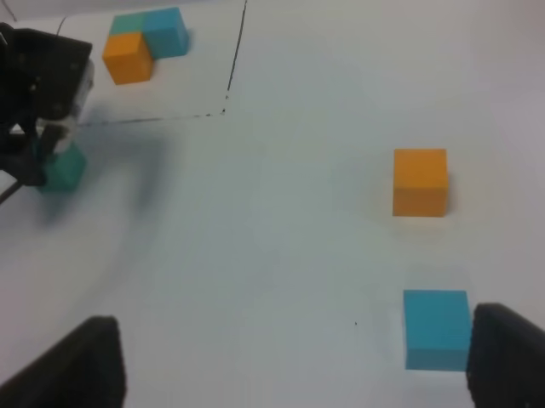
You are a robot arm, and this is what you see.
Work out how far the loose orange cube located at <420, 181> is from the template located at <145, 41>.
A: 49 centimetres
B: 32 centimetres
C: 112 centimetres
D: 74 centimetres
B

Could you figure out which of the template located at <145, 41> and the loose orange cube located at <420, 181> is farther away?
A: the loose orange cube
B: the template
B

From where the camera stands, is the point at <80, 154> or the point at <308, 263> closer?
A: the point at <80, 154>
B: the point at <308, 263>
B

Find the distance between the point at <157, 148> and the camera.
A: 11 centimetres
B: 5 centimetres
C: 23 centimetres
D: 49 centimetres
D

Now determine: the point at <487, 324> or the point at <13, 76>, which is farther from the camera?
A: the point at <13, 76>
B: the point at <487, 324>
A

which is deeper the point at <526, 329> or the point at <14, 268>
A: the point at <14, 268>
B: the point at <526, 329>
A

